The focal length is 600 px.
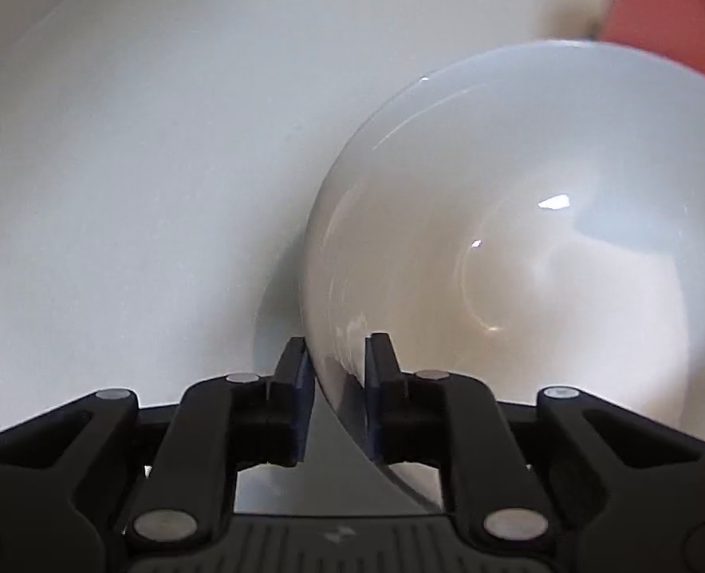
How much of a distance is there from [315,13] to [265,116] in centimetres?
8.0

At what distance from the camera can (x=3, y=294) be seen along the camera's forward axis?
28.4cm

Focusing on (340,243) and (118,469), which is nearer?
(118,469)

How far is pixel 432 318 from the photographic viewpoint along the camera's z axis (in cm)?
19.5

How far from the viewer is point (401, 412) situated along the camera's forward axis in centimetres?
10.3

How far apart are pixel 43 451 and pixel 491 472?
6.2cm

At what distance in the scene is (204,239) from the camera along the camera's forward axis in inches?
10.75

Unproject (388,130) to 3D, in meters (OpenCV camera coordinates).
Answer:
(0.011, -0.047, 0.177)

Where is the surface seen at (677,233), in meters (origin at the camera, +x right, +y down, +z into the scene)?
(0.111, -0.015, 0.182)

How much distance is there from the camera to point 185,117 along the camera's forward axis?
12.16 inches

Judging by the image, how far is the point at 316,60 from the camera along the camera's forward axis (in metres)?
0.309

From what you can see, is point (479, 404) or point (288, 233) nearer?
point (479, 404)

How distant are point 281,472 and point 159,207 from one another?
0.148 m

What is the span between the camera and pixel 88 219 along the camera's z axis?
29.3 centimetres

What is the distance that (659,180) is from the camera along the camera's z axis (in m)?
0.179

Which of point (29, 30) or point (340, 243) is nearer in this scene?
point (340, 243)

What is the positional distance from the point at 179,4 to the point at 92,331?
0.749ft
